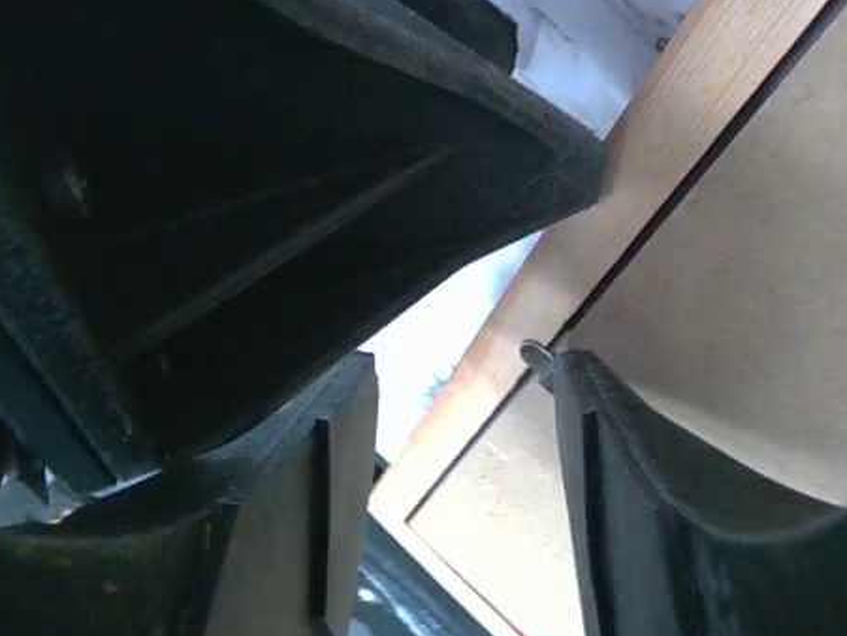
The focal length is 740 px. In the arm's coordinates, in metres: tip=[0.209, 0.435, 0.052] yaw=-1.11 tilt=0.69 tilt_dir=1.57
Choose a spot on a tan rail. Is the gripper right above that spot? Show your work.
Tan rail: at (776, 2)
Spot straight below the gripper: (519, 319)
Offset right in the image ≈ 0.043 m
Offset up in the image ≈ 0.073 m
Image right, in the arm's axes = (cos(yaw), sin(yaw)) = (cos(-1.11), sin(-1.11)) = (0.445, -0.896)
Image up, in the arm's axes = (-sin(yaw), cos(yaw)) = (0.896, 0.445)
Move = offset right × image right + offset up × image up = 0.043 × (0.445, -0.896) + 0.073 × (0.896, 0.445) = (0.085, -0.006) m
Goal = tip + move = (0.209, 0.435) + (0.085, -0.006) = (0.294, 0.429) m
Length of the move = √(0.085² + (-0.006)²) = 0.085 m
Lined up (within 0.02 m)? 0.085 ≥ 0.02, so no
